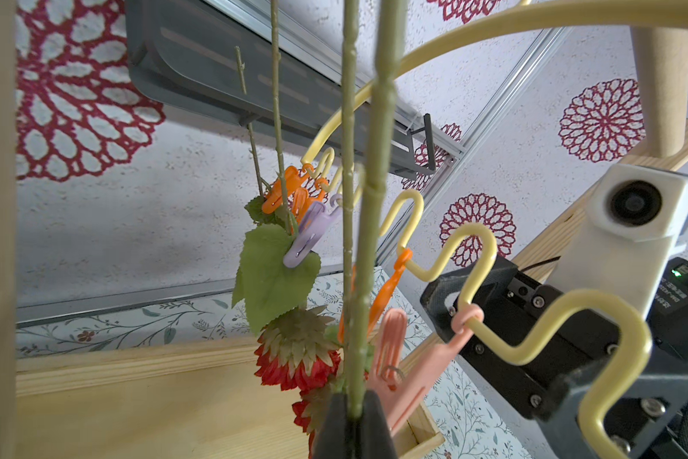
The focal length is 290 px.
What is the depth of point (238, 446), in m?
0.377
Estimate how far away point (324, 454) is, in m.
0.068
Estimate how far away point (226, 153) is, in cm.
41.3
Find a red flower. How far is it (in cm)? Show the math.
Location: (602, 121)
Opposite edges: (594, 85), (606, 161)
Apparent span = sqrt((606 - 594)^2 + (161 - 85)^2) = 77 px
Actual span ≈ 16.6 cm
Distance = focal length * actual span / apparent span = 290 * 16.6 / 77 = 62.5 cm
